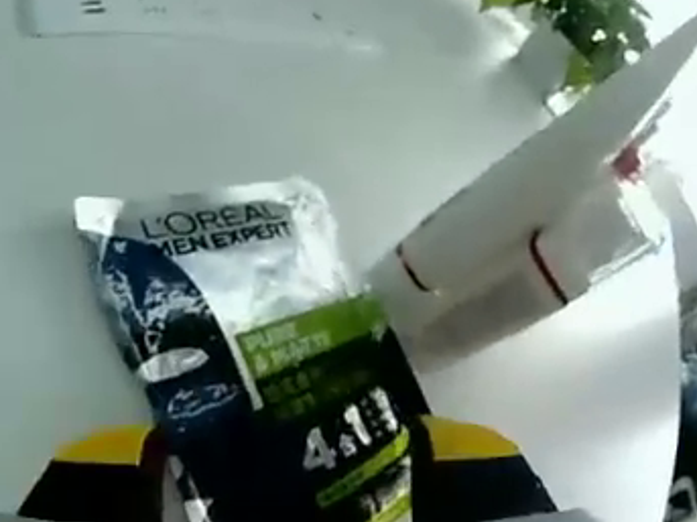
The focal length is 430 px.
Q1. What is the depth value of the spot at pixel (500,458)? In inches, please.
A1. approx. 3.4 inches

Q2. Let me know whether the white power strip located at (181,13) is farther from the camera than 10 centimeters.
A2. yes

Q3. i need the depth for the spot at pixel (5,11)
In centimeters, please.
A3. approx. 14.5 centimeters

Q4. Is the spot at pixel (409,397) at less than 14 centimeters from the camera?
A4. no

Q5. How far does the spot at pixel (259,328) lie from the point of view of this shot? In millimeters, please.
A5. approx. 154 millimeters

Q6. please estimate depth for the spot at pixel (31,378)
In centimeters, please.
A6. approx. 10.1 centimeters

